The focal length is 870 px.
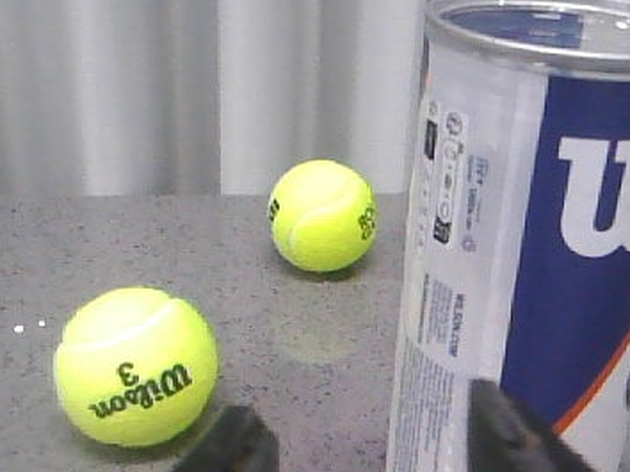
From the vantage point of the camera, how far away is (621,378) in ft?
0.770

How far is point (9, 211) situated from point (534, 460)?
571 millimetres

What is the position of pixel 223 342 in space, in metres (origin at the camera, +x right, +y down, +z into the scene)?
(-0.049, 0.057, 0.466)

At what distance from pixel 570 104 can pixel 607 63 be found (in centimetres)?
1.2

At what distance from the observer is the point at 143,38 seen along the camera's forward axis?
0.613m

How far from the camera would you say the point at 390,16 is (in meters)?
0.616

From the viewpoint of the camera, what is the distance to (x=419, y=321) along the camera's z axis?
0.806 ft

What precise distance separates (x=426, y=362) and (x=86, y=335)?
0.172 metres

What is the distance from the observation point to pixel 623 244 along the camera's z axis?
21.2 cm

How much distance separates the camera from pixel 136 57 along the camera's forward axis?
24.16 inches

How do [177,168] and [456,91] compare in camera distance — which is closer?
[456,91]

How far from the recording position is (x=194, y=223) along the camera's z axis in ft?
1.989

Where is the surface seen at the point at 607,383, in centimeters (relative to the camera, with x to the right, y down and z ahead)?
(7.9, 4.0, 23.2)

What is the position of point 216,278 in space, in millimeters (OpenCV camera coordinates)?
(-60, 26, 532)

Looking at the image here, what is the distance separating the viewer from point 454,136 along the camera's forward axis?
0.216 metres

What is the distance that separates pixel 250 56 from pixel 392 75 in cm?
10.3

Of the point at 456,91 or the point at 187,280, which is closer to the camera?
the point at 456,91

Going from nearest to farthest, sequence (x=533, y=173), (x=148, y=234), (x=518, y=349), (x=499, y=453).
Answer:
1. (x=499, y=453)
2. (x=533, y=173)
3. (x=518, y=349)
4. (x=148, y=234)

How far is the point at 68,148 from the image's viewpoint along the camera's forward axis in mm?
635

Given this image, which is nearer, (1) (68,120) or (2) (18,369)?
(2) (18,369)

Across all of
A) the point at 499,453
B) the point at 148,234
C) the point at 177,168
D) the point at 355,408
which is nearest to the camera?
the point at 499,453

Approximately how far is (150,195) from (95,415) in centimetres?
31.7

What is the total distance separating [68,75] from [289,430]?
327 mm
